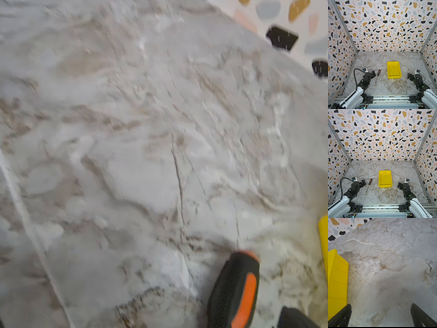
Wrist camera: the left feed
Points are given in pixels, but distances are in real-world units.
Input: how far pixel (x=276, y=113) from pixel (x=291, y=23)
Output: Roughly 20.0cm.
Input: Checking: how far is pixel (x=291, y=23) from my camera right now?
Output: About 48.9cm.
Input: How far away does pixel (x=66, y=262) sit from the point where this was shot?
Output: Pixel (x=66, y=262) sits about 18.2cm away.
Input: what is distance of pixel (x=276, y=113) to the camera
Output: It's about 38.6cm away.
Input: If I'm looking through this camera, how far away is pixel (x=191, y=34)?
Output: Maybe 38.1cm.
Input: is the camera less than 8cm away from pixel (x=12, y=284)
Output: No.
